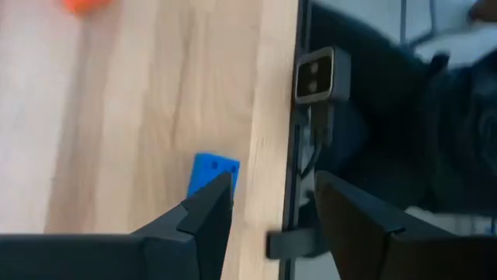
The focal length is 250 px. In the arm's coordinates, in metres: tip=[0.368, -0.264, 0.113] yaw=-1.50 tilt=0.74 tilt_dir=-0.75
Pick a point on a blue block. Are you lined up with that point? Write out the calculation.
Blue block: at (211, 164)
Spot straight below the gripper: (185, 180)
Gap right in the image ≈ 0.014 m
Gap up in the image ≈ 0.013 m
Image right, in the arm's axes = (cos(yaw), sin(yaw)) = (cos(-1.50), sin(-1.50)) = (0.071, -0.997)
Image up, in the arm's axes = (-sin(yaw), cos(yaw)) = (0.997, 0.071)
Move = gap right × image right + gap up × image up = 0.014 × (0.071, -0.997) + 0.013 × (0.997, 0.071) = (0.014, -0.013) m
New position = tip + move = (0.368, -0.264) + (0.014, -0.013) = (0.382, -0.277) m
Length of the move = √(0.014² + (-0.013)²) = 0.019 m
Lined up (within 0.02 m)? 0.019 < 0.02, so yes
